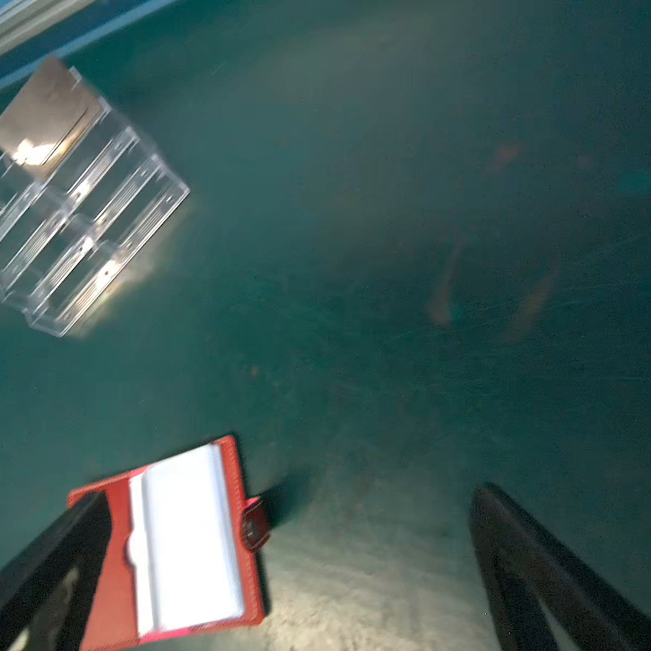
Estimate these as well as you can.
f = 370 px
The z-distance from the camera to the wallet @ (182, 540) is 256 millimeters.
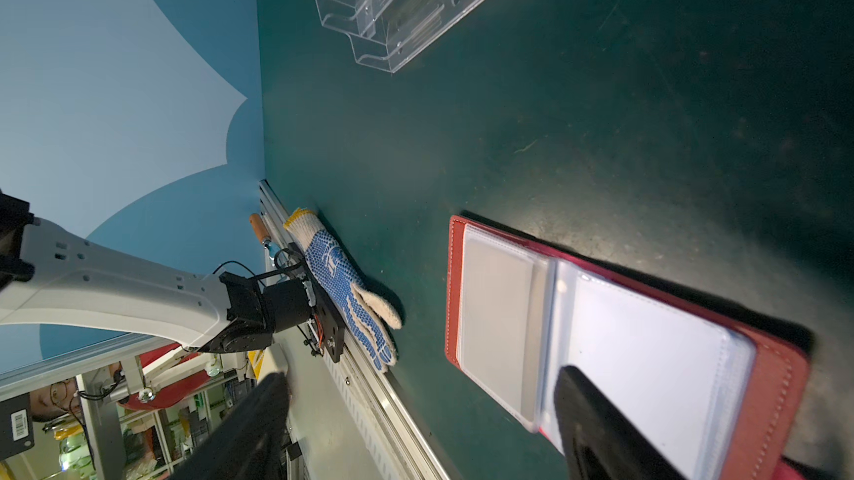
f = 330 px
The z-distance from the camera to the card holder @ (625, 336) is 140 millimeters.
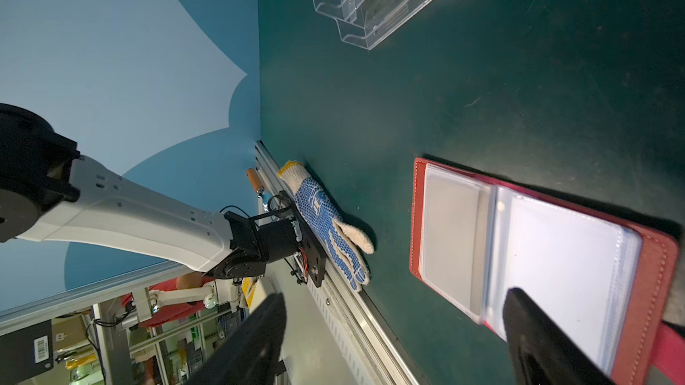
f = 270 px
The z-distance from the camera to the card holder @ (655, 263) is 120 millimeters.
